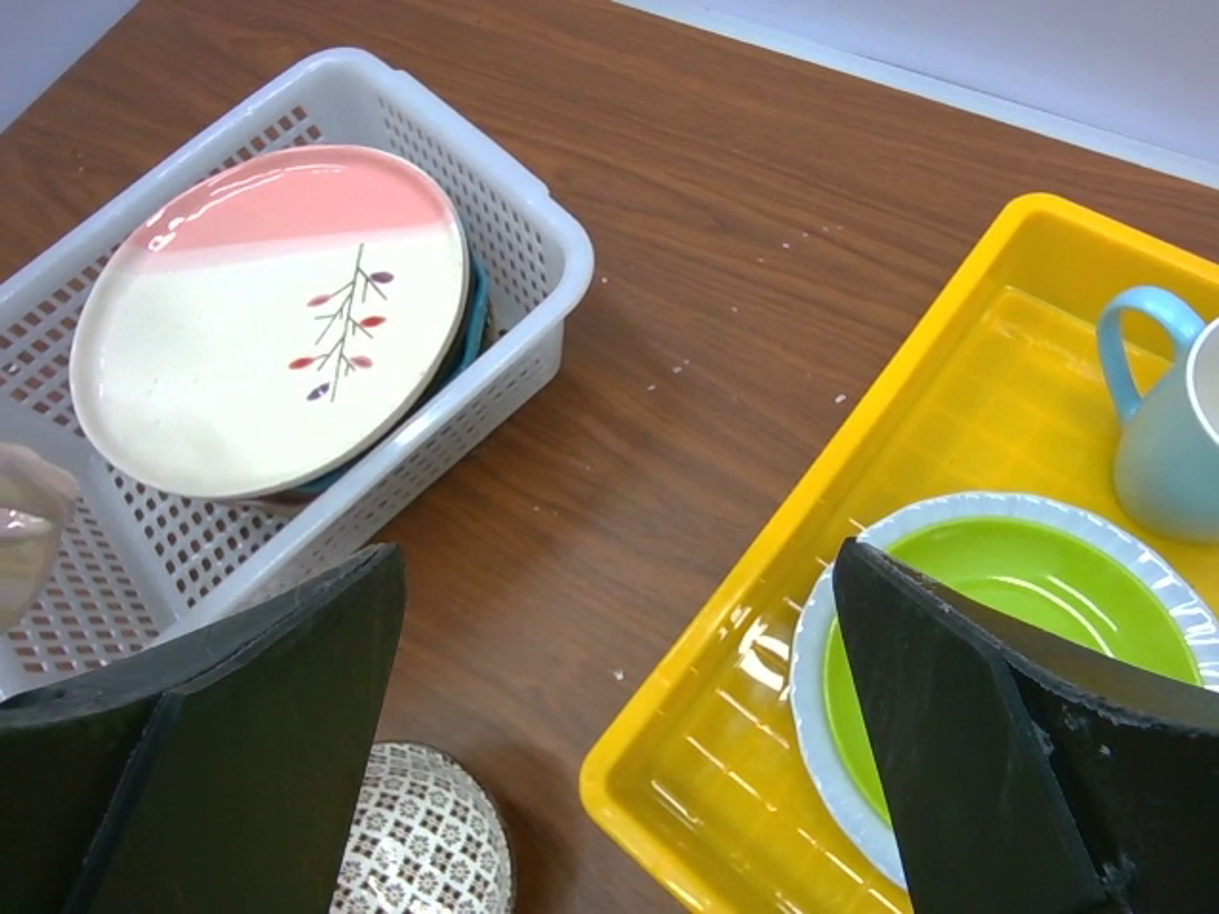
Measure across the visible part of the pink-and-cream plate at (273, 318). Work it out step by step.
Physical span ≈ 20.7 cm
Edges: (80, 419), (460, 229)
Span in pixels = √((460 - 80)² + (419 - 229)²) = 425 px
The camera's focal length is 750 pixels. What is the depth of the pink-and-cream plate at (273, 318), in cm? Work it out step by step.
Distance from the camera = focal length · physical span / span in pixels = 750 · 20.7 / 425 = 36.5 cm
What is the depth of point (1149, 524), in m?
0.353
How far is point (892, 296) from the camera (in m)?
0.439
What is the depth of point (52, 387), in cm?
45.5
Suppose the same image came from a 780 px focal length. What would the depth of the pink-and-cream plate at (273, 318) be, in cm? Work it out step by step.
Distance from the camera = focal length · physical span / span in pixels = 780 · 20.7 / 425 = 38.0 cm
